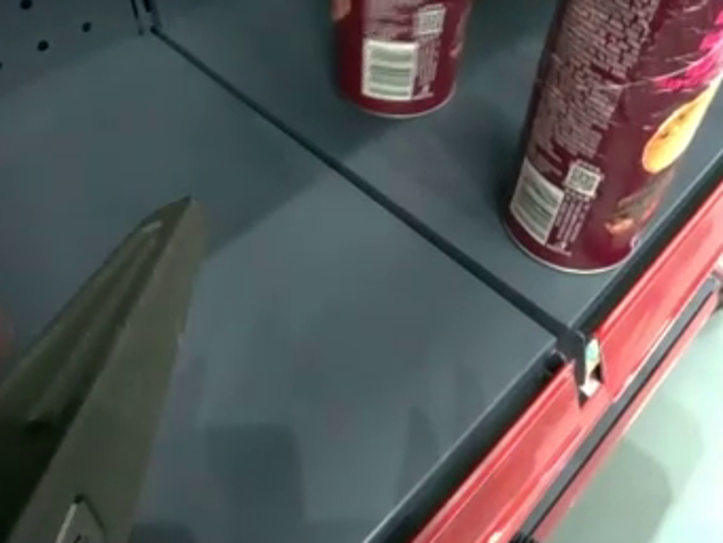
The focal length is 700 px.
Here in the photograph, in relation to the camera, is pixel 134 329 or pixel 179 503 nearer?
pixel 134 329

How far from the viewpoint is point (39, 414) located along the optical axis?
84 millimetres

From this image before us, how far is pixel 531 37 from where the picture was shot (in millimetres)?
413

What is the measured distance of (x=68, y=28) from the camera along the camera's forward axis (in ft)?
1.200

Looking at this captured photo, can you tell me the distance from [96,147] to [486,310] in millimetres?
200

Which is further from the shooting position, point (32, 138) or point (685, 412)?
point (685, 412)

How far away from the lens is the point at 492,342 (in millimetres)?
287

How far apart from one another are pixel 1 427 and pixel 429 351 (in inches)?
8.40

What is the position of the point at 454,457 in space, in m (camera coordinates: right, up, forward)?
(0.035, -0.069, 0.258)

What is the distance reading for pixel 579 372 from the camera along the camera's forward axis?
0.951 ft

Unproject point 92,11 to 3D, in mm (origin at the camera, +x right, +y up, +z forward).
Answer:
(-137, 133, 369)

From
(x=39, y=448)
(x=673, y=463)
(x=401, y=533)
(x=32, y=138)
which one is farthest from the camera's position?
(x=673, y=463)

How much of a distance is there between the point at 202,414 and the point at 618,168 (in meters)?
0.180

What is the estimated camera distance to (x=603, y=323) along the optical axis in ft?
0.964

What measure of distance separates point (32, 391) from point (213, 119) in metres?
0.290

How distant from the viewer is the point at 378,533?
24.1 cm

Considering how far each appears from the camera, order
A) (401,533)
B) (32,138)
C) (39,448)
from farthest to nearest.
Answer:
1. (32,138)
2. (401,533)
3. (39,448)

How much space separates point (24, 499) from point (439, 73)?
1.006 ft

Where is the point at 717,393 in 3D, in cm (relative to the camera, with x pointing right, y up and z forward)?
(69.0, -23.8, 130.4)

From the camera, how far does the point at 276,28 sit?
1.326 ft

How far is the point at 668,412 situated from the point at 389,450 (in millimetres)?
1172

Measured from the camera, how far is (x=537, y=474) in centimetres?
28.7

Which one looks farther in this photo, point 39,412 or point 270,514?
point 270,514
